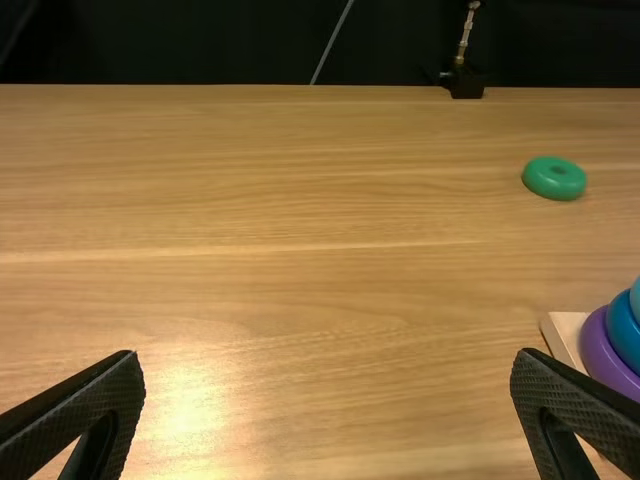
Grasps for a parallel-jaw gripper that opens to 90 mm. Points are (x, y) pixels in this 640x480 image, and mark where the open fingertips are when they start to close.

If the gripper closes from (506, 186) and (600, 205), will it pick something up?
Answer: No

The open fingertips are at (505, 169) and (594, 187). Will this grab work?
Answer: Yes

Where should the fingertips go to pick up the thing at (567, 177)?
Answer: [[512, 169], [593, 197]]

